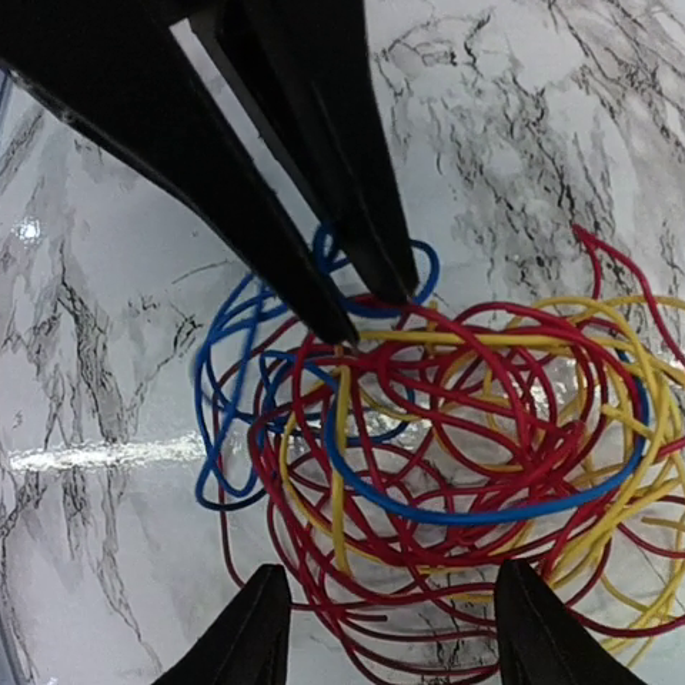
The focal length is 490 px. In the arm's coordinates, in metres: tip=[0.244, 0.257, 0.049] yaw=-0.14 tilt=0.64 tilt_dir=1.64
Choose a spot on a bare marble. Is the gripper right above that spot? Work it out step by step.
Bare marble: at (681, 127)
Spot straight below the gripper: (408, 559)
Error right in the image ≈ 0.094 m
Error up in the image ≈ 0.127 m
Image right, in the arm's axes = (cos(yaw), sin(yaw)) = (cos(-0.14), sin(-0.14)) = (0.990, -0.140)
Image up, in the arm's axes = (-sin(yaw), cos(yaw)) = (0.140, 0.990)
Move = error right × image right + error up × image up = 0.094 × (0.990, -0.140) + 0.127 × (0.140, 0.990) = (0.111, 0.113) m
New position = tip + move = (0.244, 0.257) + (0.111, 0.113) = (0.355, 0.370) m
Length of the move = √(0.111² + 0.113²) = 0.158 m
Lined up (within 0.02 m)? 0.158 ≥ 0.02, so no
